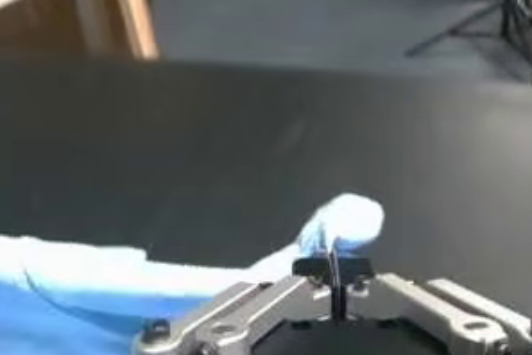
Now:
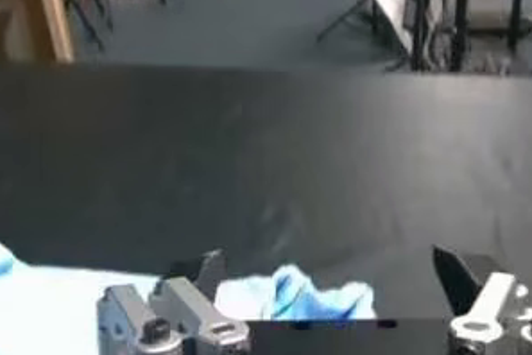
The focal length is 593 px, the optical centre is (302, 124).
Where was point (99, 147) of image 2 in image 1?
[140, 183]
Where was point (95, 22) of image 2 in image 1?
out of view
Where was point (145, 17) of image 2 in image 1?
out of view
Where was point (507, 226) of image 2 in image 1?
out of view
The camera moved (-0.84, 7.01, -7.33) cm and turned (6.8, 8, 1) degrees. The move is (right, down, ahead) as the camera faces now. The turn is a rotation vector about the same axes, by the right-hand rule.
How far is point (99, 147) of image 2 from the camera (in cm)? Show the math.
In image 1: (140, 183)
Lens distortion: small
Without the rotation = (140, 183) rotated by (-6.8, -8, -1) degrees = (44, 264)
Disparity in y = 264 - 147 = 117 px
Pixels from centre = 264 - 124 = 140 px
Depth = (focal length * move down - pixels from centre * move ahead) / disparity = (593 * 7.01 - 140 * (-7.33)) / 117 = (4156.93 - (-1026.2)) / 117 = 5183.13 / 117 = 44.3 cm
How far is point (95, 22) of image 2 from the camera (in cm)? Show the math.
In image 1: out of view, so can't triangulate
Depth by eye ~ 389.8 cm
